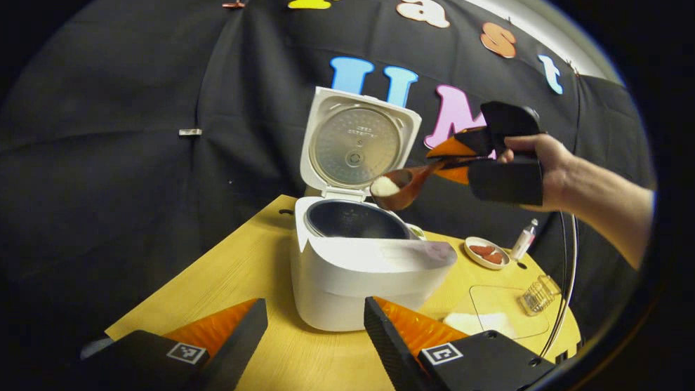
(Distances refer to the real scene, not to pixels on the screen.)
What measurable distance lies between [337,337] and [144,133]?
31.88 inches

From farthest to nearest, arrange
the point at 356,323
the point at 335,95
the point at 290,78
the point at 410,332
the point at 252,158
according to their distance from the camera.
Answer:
the point at 252,158, the point at 290,78, the point at 335,95, the point at 356,323, the point at 410,332

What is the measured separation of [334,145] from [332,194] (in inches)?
5.06

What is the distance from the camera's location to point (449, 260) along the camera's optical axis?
0.949 feet

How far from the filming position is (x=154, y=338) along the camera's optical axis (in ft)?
0.164

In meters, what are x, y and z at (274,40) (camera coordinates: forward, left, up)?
(0.652, 0.250, 0.704)

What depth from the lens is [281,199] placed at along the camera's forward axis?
32.67 inches

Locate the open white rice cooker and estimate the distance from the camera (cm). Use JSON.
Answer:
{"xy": [364, 272], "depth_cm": 24.4}

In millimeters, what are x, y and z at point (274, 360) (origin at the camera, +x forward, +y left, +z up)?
(219, 88, -261)

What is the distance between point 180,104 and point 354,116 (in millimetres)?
650

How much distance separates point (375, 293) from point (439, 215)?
2.297 ft

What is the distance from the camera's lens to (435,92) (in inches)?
28.53

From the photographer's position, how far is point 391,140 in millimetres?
476

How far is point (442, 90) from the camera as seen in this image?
0.720 meters

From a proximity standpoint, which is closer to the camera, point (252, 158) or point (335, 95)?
point (335, 95)

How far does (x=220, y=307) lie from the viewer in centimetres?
27.9

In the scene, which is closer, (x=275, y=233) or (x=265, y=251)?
(x=265, y=251)

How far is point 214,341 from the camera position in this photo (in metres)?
0.072
